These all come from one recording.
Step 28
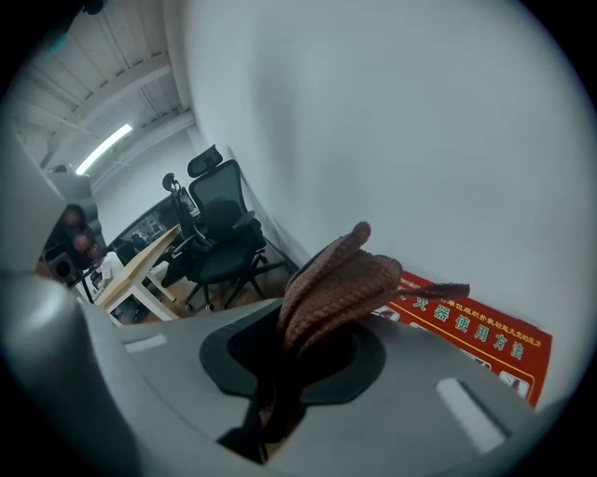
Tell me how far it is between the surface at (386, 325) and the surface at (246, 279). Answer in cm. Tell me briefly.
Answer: Around 112.4 cm, point to point.
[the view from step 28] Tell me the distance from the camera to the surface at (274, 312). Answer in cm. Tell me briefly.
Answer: Maybe 8.1 cm.
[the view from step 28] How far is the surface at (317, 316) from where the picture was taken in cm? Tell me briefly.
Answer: It's roughly 6.6 cm from the lens.
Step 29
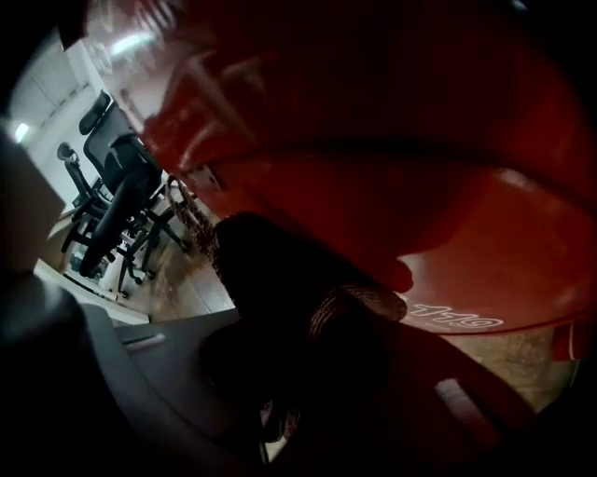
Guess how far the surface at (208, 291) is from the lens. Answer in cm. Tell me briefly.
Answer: It's roughly 44.1 cm from the lens.
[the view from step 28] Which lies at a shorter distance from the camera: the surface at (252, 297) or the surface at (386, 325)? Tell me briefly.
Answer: The surface at (386, 325), I think.
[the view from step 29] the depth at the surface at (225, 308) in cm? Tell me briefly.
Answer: That's 38.7 cm.
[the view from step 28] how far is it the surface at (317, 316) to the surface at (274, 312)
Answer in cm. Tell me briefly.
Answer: They're about 3.0 cm apart.
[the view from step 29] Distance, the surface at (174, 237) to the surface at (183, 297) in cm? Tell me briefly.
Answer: I get 33.8 cm.
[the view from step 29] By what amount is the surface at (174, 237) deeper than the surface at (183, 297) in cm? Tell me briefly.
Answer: About 14.6 cm further away.
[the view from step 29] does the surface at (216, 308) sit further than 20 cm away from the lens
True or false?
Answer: true
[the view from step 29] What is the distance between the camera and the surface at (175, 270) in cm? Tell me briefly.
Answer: It's about 56.3 cm away.
